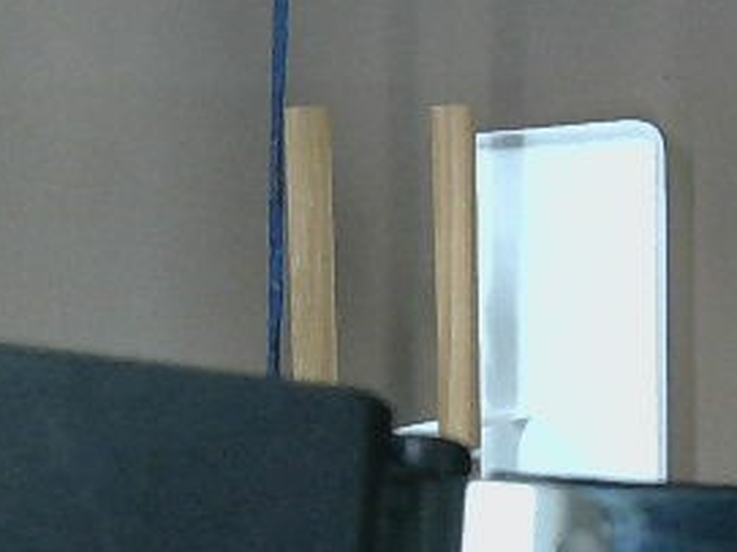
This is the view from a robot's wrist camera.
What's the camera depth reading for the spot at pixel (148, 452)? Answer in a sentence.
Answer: In this image, the depth of the spot at pixel (148, 452) is roughly 0.103m.
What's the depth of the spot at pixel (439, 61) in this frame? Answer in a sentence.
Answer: The camera sees the spot at pixel (439, 61) at a depth of 0.574m.
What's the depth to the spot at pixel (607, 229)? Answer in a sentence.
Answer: The picture puts the spot at pixel (607, 229) at a depth of 0.513m.
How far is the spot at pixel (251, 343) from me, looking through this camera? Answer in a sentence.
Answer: Looking through the camera, the spot at pixel (251, 343) is about 0.666m away.
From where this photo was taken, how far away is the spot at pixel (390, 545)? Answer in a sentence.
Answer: The camera's distance to the spot at pixel (390, 545) comes out to 0.107m.
